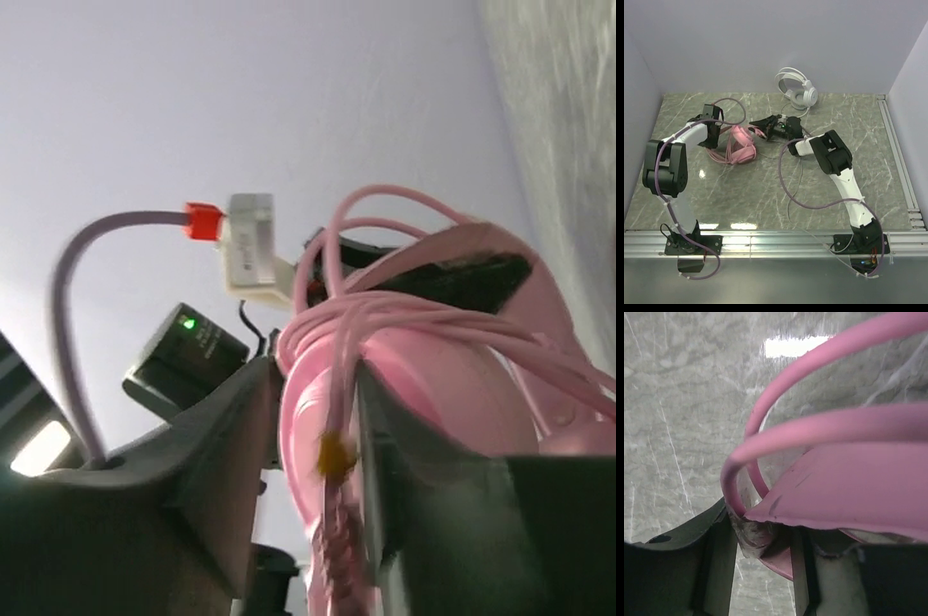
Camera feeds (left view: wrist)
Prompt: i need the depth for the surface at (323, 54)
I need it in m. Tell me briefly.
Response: Relative to the camera, the surface at (323, 54) sits at a depth of 0.547 m.

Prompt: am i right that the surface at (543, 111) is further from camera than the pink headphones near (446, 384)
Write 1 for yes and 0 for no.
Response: 1

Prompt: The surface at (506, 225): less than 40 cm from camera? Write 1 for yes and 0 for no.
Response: 0

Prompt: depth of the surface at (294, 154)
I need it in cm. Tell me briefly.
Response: Relative to the camera, the surface at (294, 154) sits at a depth of 60.9 cm.

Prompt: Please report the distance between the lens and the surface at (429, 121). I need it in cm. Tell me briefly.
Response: The estimated depth of the surface at (429, 121) from the camera is 55.2 cm.

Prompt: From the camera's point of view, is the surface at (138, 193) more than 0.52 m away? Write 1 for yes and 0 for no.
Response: 1

